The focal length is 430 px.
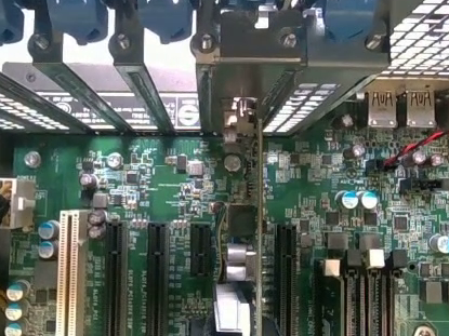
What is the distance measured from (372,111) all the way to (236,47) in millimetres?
117

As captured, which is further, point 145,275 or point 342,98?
point 145,275

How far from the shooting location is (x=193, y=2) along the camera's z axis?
0.328 feet

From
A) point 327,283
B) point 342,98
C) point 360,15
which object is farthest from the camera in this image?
point 327,283

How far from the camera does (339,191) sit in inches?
8.42

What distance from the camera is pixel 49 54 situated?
104mm

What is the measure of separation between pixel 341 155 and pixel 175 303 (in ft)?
0.36

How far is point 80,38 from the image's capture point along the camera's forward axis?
9.7cm

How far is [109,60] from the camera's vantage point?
11.0 cm

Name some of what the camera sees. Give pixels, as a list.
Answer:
- gpu [259, 232]

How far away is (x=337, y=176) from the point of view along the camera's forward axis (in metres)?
0.21

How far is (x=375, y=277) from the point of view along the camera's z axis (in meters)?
0.20

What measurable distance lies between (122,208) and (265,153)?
0.08 m

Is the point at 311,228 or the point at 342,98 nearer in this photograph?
the point at 342,98

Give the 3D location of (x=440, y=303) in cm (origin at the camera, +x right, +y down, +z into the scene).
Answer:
(10.4, 6.5, 21.0)

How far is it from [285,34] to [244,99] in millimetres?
37

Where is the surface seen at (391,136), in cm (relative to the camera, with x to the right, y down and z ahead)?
(8.2, -1.6, 21.6)

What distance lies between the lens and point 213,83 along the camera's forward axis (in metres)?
0.12
